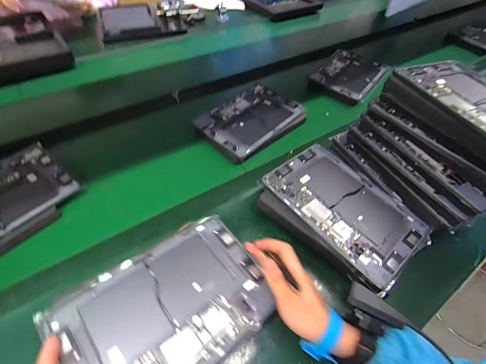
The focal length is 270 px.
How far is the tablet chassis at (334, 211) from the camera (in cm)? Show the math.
Edges: (265, 173), (399, 276)
Physical span ≈ 30.1 cm
Apparent span = √((399 - 265)² + (276 - 173)²) = 169 px
Depth = focal length · physical span / apparent span = 270 · 30.1 / 169 = 48.1 cm
